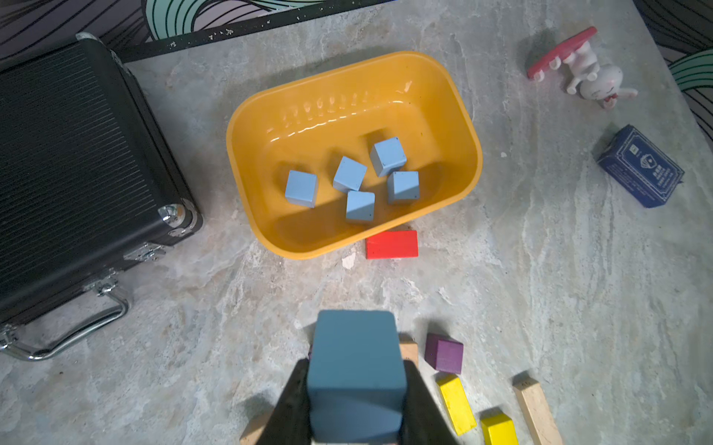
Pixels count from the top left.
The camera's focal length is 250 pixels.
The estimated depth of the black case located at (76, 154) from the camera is 229 mm.
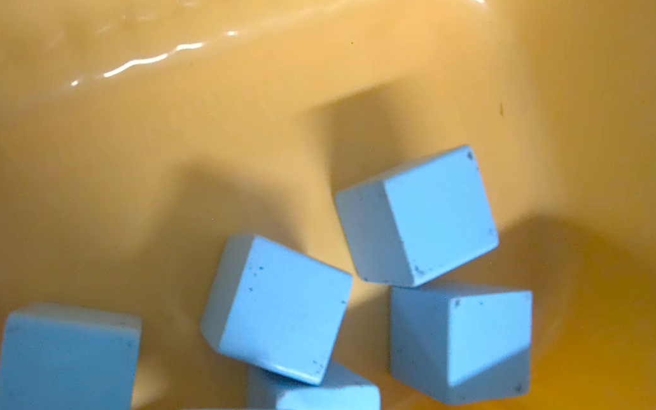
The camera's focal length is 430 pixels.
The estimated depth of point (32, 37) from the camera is 98 mm.
